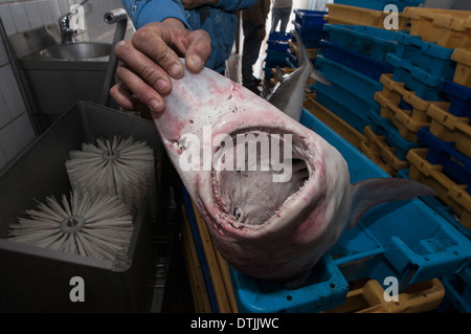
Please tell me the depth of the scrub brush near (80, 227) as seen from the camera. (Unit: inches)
27.3
